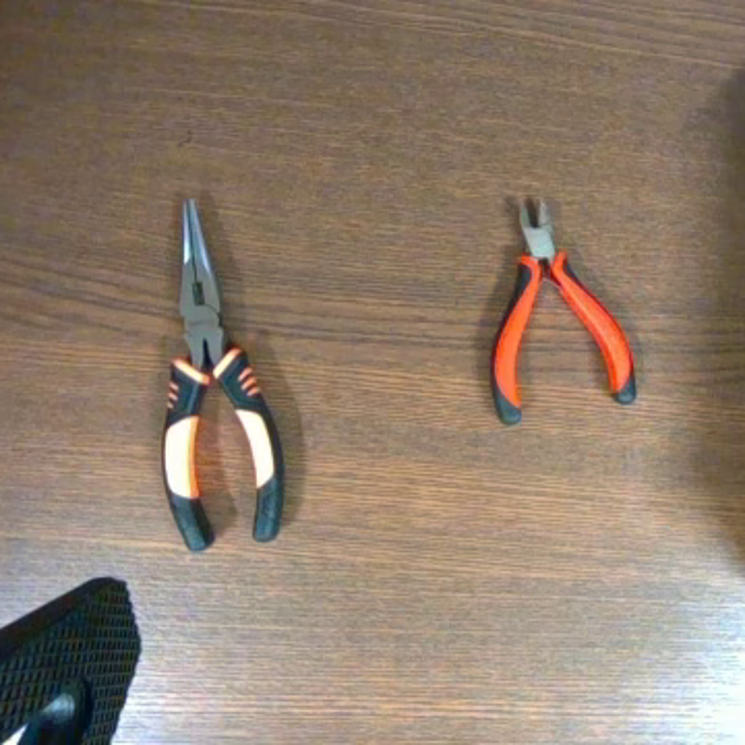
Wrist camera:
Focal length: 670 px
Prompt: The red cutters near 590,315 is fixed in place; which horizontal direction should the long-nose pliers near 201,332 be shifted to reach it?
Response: right

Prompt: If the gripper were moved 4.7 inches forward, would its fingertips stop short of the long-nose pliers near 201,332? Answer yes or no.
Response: yes

